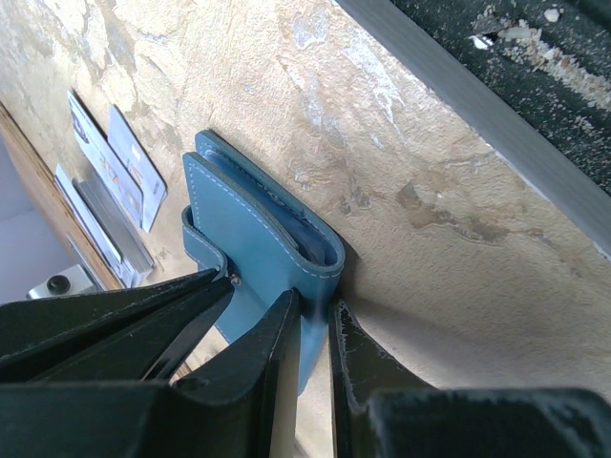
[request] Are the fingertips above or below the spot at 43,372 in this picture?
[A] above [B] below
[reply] [A] above
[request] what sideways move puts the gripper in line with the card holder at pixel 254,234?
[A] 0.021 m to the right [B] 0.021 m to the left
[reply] [B] 0.021 m to the left
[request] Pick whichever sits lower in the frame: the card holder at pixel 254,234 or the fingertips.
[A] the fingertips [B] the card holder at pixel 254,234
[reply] [A] the fingertips
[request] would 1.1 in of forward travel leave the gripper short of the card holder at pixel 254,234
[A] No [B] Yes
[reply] [A] No
